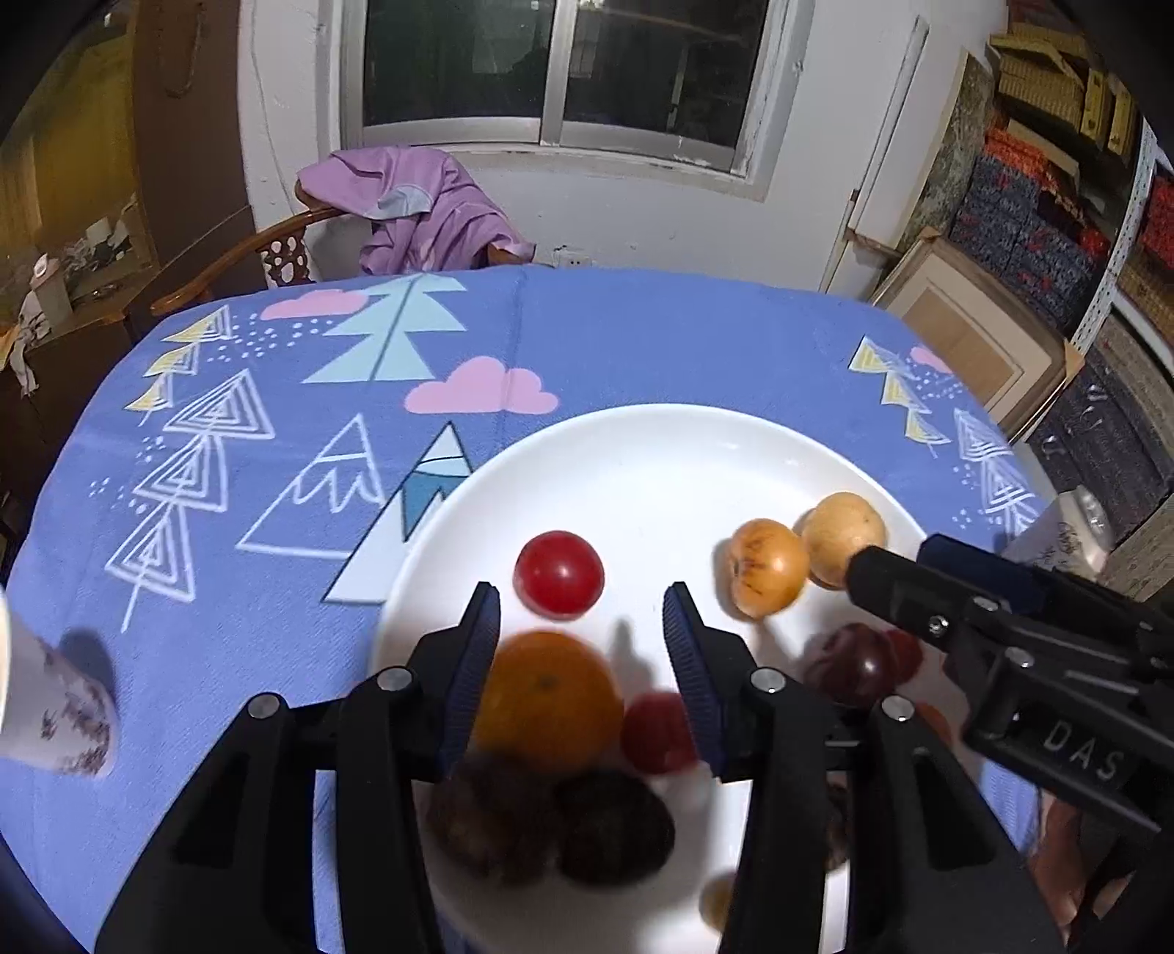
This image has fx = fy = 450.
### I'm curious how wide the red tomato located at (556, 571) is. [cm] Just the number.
3.2

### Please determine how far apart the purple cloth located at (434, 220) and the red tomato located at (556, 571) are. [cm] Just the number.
76.7

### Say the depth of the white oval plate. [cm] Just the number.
20.5

